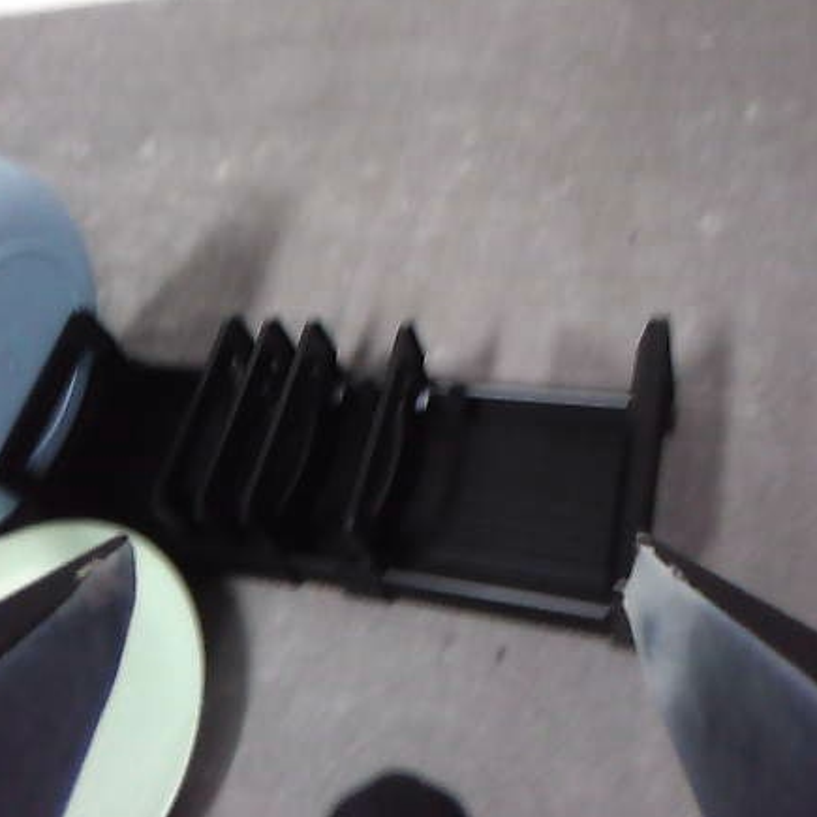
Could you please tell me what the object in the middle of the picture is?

It is a black rack with several upright dividers.

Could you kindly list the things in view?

Black rack, blue rounded item, pale green round item, gripper fingers, grey surface

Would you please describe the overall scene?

A black rack with upright dividers sits on a greyish, speckled surface. A blue rounded item is at the left edge, and a pale green round item is at the lower left. The gripper's two fingers reach in from the lower corners, and the image is somewhat blurry.

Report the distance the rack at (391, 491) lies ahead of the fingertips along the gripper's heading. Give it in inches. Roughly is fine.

Approximately 10 inches.

